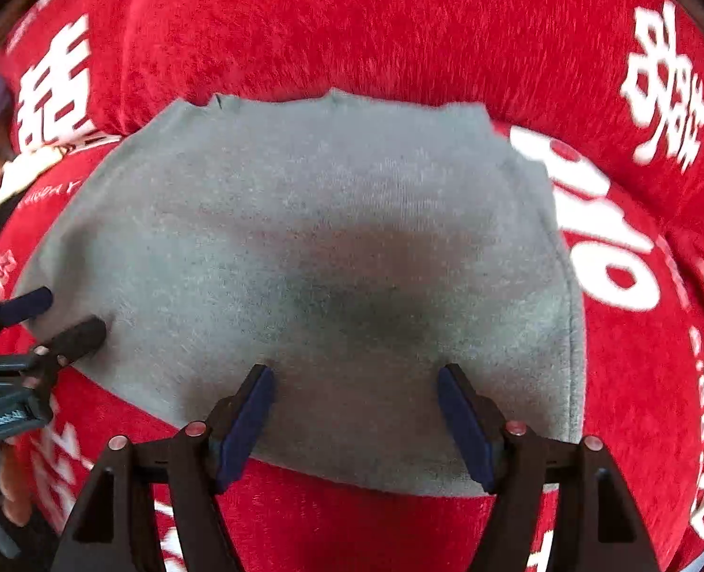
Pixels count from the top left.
From where the picture was taken, the point at <286, 508> is about 95 millimetres away.
Relative to the camera, the point at <349, 427> sits at a depth of 107 millimetres.
Looking through the camera, the point at <252, 185> is about 168 millimetres away.
The point at <408, 280> has a depth from the camera of 135 millimetres.
Between the point at <491, 205> and the point at <470, 299>, the one more in the foreground is the point at <470, 299>.
From the lens, the point at <312, 87> is about 239 millimetres away.
The 3D distance between the point at <286, 508> and the point at <252, 185> comes to 177 millimetres.
